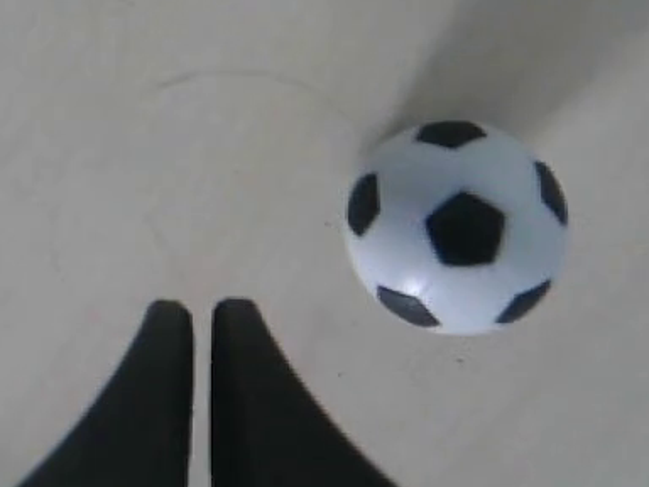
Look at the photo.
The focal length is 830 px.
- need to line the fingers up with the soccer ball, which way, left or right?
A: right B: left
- A
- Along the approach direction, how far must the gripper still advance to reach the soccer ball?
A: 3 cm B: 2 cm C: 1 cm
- C
